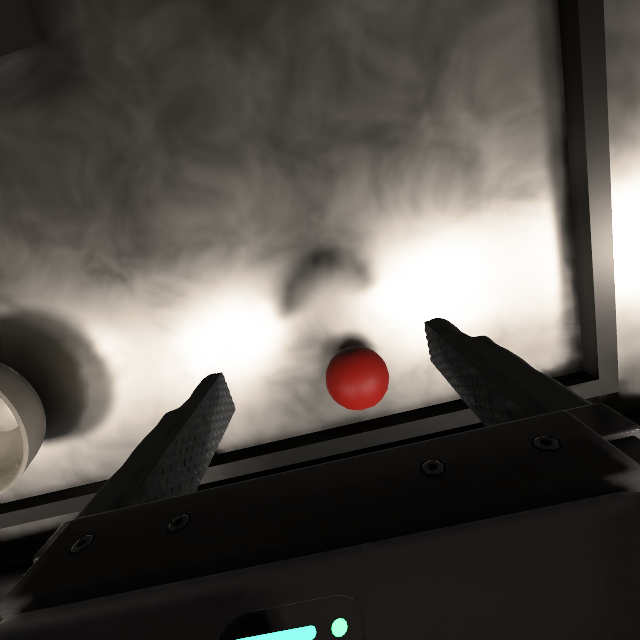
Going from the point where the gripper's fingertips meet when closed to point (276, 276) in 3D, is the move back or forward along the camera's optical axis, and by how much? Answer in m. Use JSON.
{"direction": "forward", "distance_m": 0.085}

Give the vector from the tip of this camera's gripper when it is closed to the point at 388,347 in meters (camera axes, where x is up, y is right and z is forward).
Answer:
(0.002, 0.054, 0.100)

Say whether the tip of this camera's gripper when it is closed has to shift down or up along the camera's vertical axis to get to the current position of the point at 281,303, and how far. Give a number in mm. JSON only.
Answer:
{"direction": "up", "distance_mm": 39}

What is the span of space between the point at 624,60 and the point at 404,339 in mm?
255

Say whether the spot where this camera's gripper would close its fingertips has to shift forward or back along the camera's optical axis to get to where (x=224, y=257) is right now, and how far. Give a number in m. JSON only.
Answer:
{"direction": "forward", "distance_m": 0.082}

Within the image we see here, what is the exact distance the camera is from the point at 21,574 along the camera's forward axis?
1.025ft

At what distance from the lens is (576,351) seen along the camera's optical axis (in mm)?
283

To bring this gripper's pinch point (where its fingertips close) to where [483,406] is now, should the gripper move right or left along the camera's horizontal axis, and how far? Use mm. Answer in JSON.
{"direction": "right", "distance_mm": 53}

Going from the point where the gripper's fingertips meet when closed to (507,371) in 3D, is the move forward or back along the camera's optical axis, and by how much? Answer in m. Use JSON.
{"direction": "back", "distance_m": 0.076}

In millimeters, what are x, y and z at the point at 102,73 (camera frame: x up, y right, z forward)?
(170, -150, 233)

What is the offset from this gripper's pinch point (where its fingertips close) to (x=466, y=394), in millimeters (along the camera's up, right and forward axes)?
(-4, 55, -50)

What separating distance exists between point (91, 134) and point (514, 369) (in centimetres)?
30.3

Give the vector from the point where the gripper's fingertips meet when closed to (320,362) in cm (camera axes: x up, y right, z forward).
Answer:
(-1.1, -0.3, 10.4)

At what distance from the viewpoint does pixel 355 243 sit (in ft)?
0.859

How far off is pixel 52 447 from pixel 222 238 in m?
0.254

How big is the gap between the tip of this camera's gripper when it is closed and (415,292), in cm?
12.4

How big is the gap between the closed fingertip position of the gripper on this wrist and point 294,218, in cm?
12.8

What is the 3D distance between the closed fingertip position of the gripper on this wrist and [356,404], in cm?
7.7

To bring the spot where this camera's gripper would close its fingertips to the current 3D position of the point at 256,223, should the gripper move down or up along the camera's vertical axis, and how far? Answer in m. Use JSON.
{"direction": "up", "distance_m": 0.099}

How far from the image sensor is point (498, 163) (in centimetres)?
24.6
